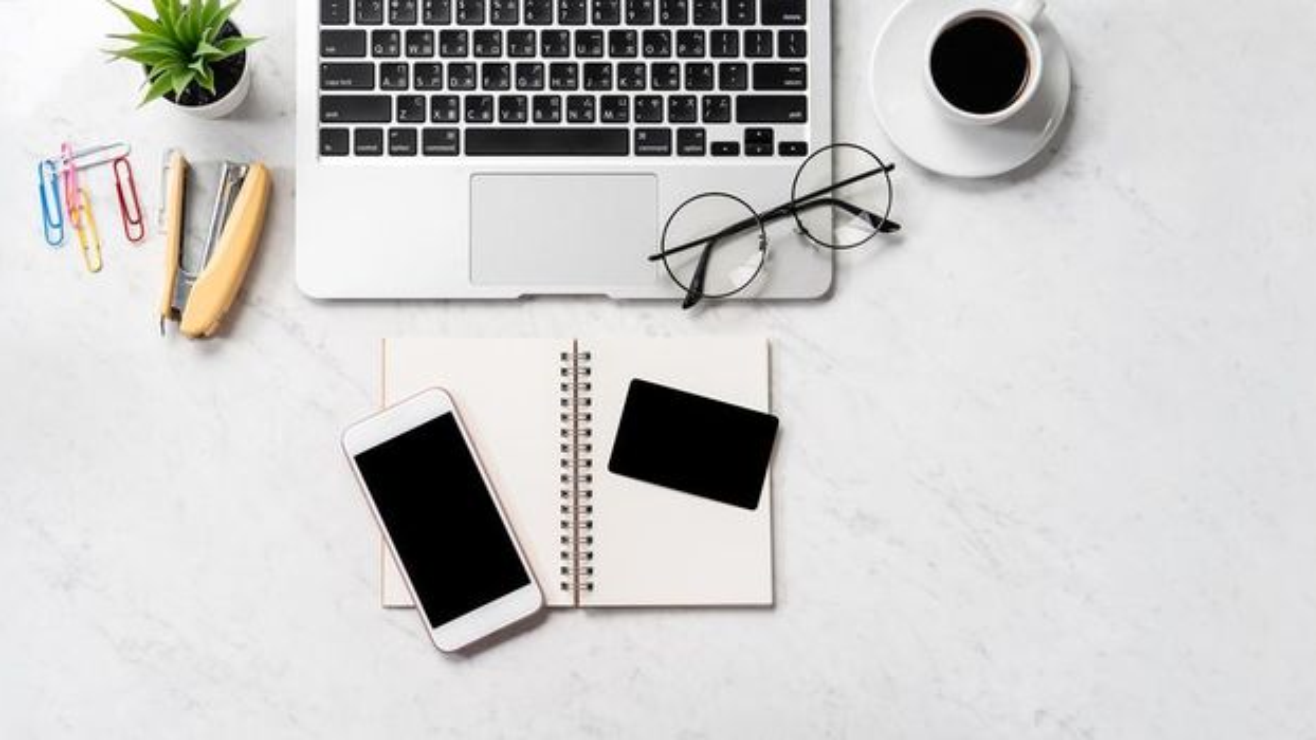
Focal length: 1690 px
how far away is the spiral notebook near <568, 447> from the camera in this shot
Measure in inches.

36.6in.

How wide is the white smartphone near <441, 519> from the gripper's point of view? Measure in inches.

2.5in.

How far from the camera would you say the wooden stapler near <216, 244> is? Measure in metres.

0.926m.

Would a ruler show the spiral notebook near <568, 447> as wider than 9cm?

Yes.

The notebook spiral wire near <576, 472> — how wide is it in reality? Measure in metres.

0.016m.

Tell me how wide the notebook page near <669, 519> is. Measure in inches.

3.9in.

